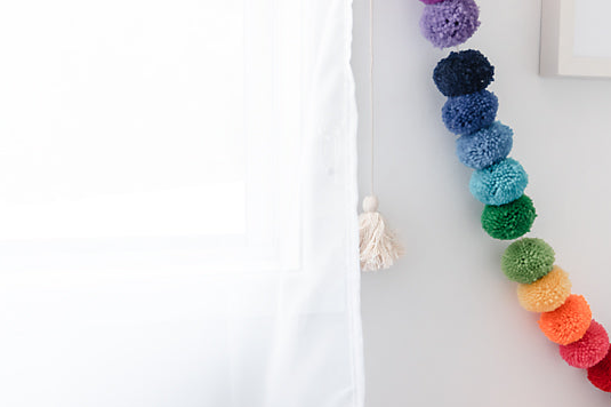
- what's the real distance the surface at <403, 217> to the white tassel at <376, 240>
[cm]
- 6.4 centimetres
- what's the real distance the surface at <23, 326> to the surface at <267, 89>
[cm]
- 26.7 centimetres
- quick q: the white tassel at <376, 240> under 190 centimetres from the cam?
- Yes
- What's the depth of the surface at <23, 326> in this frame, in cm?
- 81.5 centimetres
